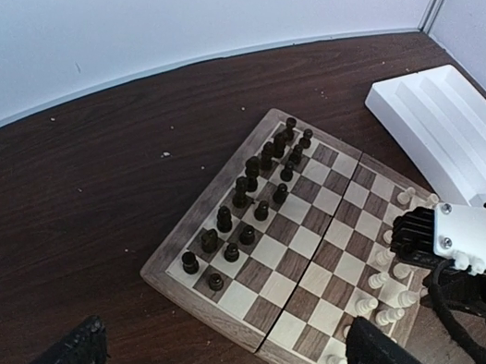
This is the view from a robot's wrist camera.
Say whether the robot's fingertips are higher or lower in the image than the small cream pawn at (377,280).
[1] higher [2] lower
2
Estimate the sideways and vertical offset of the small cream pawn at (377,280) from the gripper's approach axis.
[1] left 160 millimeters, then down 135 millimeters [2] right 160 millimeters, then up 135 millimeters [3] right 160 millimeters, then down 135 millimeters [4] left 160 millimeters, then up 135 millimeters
3
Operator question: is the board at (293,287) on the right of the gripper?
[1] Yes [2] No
1
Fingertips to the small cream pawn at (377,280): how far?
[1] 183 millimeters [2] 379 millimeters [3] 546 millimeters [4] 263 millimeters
4
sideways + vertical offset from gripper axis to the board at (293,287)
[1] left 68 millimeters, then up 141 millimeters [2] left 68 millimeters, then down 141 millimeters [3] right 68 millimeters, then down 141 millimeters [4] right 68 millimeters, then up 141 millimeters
3
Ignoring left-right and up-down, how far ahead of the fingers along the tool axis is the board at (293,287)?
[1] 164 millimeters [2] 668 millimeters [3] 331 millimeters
1
